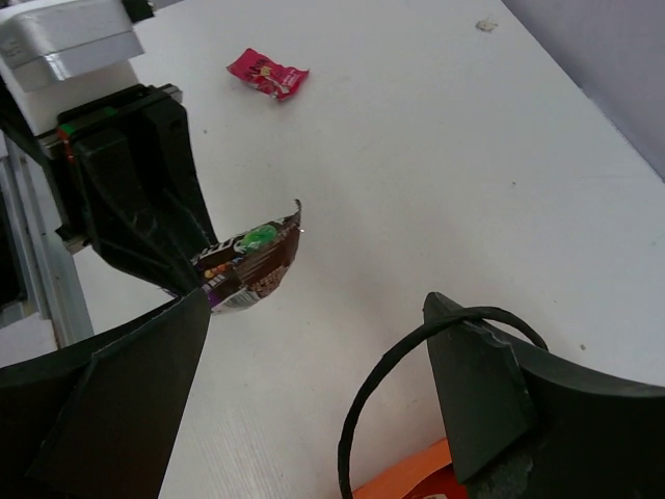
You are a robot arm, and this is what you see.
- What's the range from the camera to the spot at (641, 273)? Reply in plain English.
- It's roughly 46.6 centimetres from the lens.
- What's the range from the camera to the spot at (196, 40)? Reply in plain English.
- It's roughly 60.8 centimetres from the lens.
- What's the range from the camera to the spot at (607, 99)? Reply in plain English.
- It's roughly 54.2 centimetres from the lens.
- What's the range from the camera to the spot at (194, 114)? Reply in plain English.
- It's roughly 56.0 centimetres from the lens.
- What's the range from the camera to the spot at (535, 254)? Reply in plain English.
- It's roughly 47.8 centimetres from the lens.
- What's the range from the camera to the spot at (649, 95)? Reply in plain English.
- It's roughly 49.1 centimetres from the lens.
